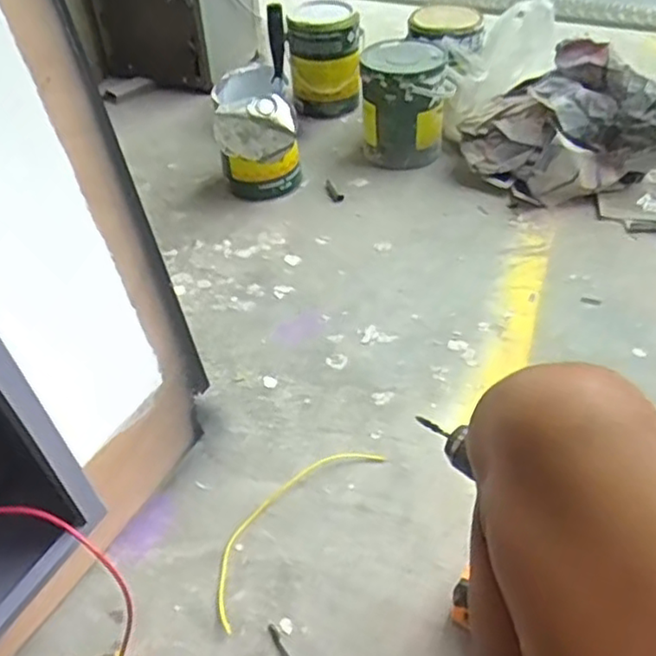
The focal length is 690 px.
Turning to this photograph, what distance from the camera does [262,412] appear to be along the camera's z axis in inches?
37.47

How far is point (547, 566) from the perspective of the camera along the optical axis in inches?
14.59

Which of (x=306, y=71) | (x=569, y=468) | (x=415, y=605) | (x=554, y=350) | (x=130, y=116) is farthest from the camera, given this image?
(x=130, y=116)

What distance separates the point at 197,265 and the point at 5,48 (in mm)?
637

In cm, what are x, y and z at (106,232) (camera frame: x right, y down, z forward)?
(-22.8, -9.8, 71.0)

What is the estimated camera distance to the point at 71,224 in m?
0.70

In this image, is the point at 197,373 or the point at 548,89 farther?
the point at 548,89

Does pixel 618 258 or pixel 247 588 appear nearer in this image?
pixel 247 588

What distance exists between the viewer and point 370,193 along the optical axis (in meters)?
1.35

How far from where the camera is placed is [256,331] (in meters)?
1.08

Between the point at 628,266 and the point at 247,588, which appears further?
the point at 628,266

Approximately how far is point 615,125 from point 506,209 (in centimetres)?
25.3

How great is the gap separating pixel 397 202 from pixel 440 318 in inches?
12.79

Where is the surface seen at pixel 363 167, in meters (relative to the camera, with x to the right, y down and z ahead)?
(0.073, -0.336, 1.444)

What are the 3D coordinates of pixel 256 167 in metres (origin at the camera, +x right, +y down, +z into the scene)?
(-0.134, -0.301, 1.293)

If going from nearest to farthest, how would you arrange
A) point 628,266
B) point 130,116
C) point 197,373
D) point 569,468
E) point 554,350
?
point 569,468, point 197,373, point 554,350, point 628,266, point 130,116

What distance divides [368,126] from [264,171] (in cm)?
25.6

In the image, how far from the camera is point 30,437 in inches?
19.85

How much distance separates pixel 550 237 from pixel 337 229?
0.38 m

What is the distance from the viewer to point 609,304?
1.09m

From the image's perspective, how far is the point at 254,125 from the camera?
1.22 m

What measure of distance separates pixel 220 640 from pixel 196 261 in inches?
26.87

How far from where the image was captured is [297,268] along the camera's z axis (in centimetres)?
117.9
